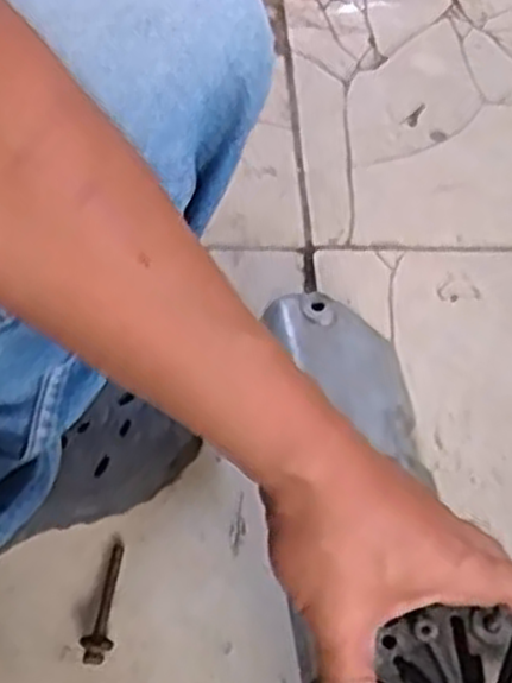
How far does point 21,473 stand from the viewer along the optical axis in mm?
577

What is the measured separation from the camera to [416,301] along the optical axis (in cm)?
83.7

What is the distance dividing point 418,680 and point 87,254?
0.782ft

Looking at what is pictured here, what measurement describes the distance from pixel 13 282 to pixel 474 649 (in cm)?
26.0

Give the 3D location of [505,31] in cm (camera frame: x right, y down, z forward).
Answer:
(28.8, -35.8, 103.4)

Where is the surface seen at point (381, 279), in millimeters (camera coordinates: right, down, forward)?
(115, -58, 841)

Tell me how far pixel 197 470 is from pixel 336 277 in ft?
0.80

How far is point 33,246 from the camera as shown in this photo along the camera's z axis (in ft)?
1.00

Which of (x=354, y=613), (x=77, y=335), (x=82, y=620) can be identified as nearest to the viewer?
(x=77, y=335)

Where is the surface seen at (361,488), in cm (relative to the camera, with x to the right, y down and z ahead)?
(4.2, 5.7, 37.1)

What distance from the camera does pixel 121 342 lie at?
12.98 inches

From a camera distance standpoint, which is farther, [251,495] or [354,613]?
[251,495]

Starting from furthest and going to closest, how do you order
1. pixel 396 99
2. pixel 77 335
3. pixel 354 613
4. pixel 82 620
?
1. pixel 396 99
2. pixel 82 620
3. pixel 354 613
4. pixel 77 335

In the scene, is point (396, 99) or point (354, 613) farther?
point (396, 99)

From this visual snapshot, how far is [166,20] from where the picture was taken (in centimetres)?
33.8

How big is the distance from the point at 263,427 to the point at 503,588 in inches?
5.12

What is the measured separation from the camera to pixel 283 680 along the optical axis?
63.5cm

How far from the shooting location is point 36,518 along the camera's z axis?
645 millimetres

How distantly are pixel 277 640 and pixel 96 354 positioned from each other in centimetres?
37.3

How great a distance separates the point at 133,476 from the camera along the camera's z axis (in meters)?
0.66

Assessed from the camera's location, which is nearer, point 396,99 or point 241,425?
point 241,425

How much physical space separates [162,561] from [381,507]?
329 millimetres

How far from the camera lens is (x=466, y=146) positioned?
2.993 feet
